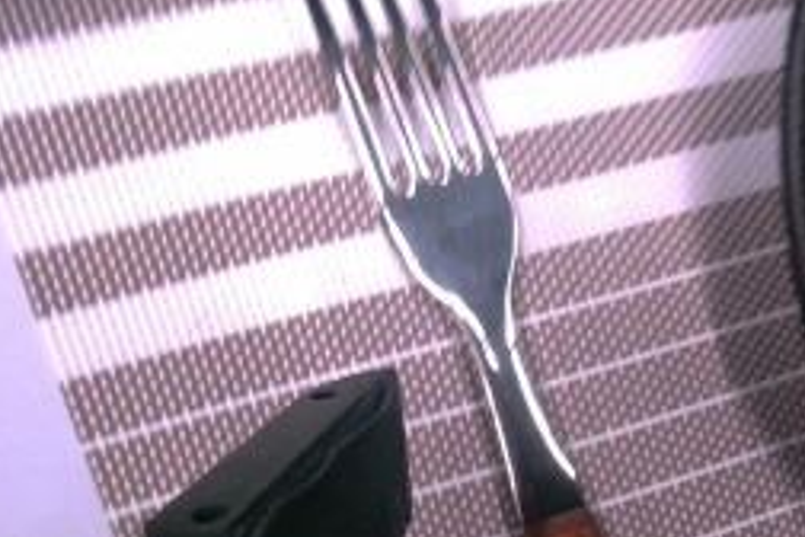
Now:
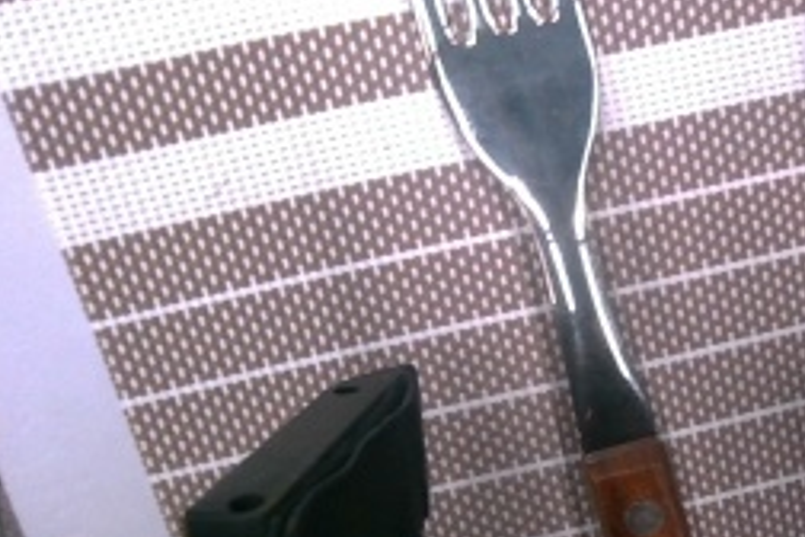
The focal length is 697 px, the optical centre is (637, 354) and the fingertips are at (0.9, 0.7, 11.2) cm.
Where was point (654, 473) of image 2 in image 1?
out of view
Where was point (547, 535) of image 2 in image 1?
out of view
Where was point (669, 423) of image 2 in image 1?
[598, 495]
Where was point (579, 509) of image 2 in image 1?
out of view
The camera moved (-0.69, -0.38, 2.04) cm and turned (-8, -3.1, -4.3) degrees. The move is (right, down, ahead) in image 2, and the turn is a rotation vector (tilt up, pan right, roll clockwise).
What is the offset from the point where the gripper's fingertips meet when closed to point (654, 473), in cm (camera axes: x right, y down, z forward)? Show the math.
In image 1: out of view, so can't triangulate
Depth by eye ≈ 10.8 cm
Right of the camera = (x − centre x) × depth ÷ focal length = (654 − 637) × 10.8 ÷ 697 = 0.3 cm
Down from the camera = (y − centre y) × depth ÷ focal length = (473 − 354) × 10.8 ÷ 697 = 1.8 cm
From the fingertips = (right, down, depth) − fingertips = (0.3, 1.8, 10.8) − (0.9, 0.7, 11.2) = (-0.6, 1.1, -0.4) cm
Between the fingers? maybe
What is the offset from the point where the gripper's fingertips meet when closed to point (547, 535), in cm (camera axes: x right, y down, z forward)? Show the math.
In image 1: out of view, so can't triangulate
Depth by eye ≈ 11.9 cm
Right of the camera = (x − centre x) × depth ÷ focal length = (547 − 637) × 11.9 ÷ 697 = -1.5 cm
Down from the camera = (y − centre y) × depth ÷ focal length = (535 − 354) × 11.9 ÷ 697 = 3.1 cm
From the fingertips = (right, down, depth) − fingertips = (-1.5, 3.1, 11.9) − (0.9, 0.7, 11.2) = (-2.4, 2.4, 0.7) cm
Between the fingers? no
